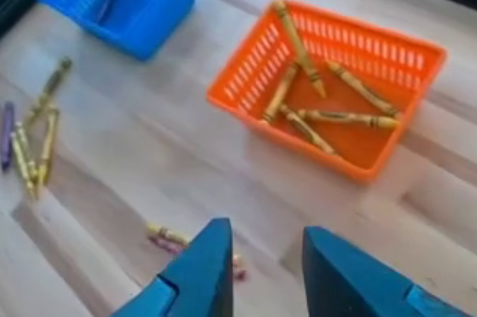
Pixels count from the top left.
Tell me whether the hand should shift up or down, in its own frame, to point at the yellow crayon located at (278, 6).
Up
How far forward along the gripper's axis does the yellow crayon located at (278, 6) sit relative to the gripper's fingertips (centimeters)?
32.5 cm
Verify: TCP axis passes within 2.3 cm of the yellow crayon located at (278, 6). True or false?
False
